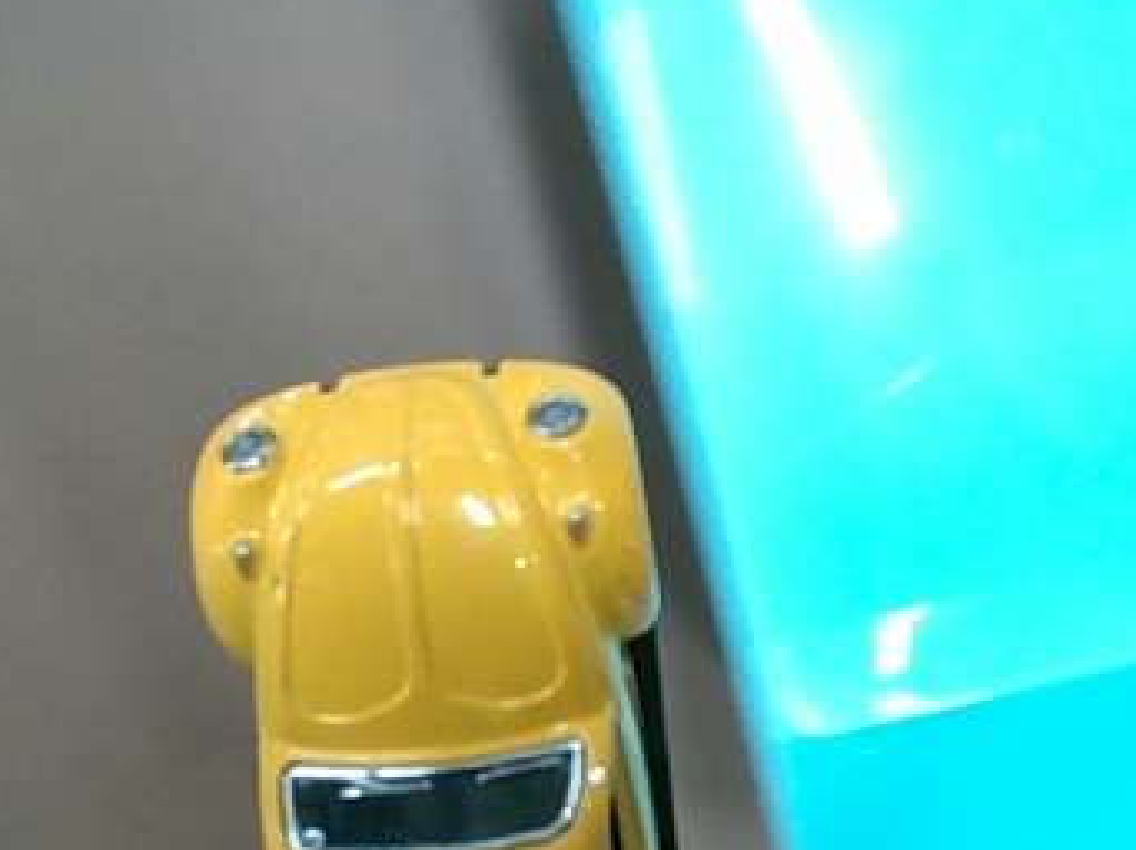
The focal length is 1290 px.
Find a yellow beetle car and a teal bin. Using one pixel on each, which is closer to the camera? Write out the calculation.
Yellow beetle car: pixel (423, 562), depth ≈ 12.1 cm
Teal bin: pixel (1111, 87), depth ≈ 29.8 cm
Depths: 12.1 < 29.8
Closer to the camera: yellow beetle car
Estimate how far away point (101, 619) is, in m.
0.327
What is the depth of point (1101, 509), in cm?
31.6
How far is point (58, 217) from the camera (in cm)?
30.6
